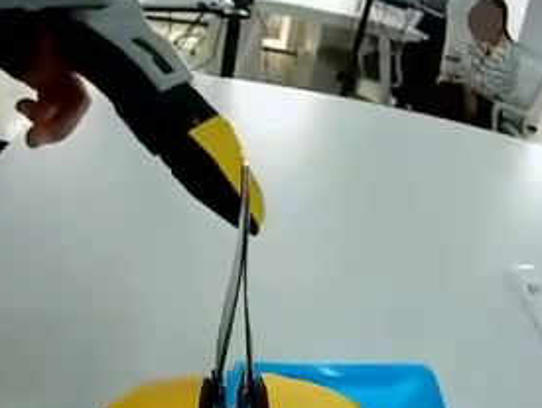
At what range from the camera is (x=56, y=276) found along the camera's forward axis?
0.29 metres

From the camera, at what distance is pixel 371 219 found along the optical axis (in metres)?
0.44

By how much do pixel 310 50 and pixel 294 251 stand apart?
2.77 meters

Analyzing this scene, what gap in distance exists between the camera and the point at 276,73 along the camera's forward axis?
3.12 meters

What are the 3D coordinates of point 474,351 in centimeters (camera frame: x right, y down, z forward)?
(17.3, 12.5, 30.8)

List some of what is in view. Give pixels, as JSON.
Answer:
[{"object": "tweezers", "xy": [235, 271]}]

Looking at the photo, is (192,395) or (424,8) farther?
(424,8)

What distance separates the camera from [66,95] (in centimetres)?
19.2

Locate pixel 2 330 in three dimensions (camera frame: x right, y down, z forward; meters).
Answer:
(-0.181, 0.089, 0.233)

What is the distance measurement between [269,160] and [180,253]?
200mm

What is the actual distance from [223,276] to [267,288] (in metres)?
0.04

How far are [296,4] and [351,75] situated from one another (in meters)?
0.49

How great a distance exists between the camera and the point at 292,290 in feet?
1.09

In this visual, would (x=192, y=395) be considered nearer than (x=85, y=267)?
Yes

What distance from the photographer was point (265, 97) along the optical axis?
27.01 inches

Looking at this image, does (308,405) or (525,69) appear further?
(525,69)

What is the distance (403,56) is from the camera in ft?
7.36

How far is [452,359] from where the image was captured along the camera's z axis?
298mm
